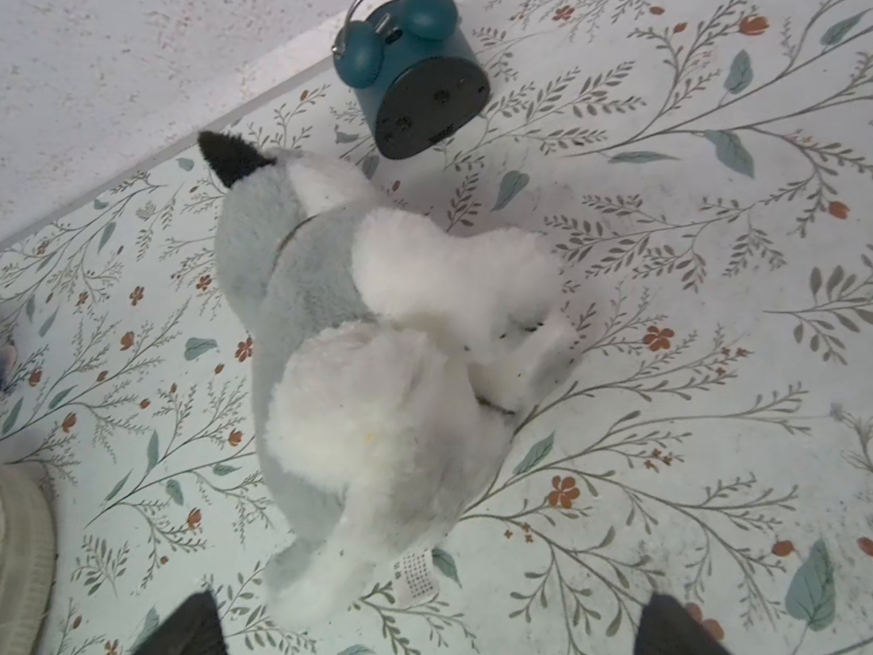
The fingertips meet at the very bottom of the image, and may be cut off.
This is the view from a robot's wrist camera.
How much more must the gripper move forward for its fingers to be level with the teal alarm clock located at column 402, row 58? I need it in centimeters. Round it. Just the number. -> 30
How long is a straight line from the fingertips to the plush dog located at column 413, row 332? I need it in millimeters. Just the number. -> 113
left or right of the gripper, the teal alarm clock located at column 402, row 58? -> left
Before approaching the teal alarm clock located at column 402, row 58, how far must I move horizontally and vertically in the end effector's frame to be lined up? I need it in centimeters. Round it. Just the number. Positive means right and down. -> -2, -8
